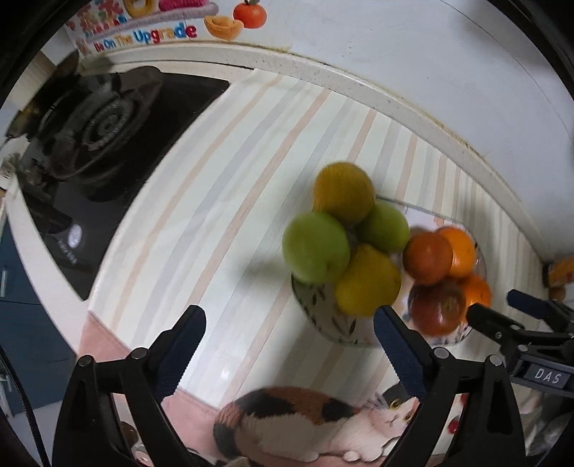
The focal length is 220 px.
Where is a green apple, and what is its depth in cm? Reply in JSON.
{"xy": [315, 244], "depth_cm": 15.4}
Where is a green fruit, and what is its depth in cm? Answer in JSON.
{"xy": [383, 229], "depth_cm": 18.6}
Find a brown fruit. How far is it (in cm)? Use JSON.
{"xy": [427, 255], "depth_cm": 17.1}
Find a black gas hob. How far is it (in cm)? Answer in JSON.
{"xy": [122, 112], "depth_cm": 24.3}
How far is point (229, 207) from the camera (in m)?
0.240
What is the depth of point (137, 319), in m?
0.212
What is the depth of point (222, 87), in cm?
27.5
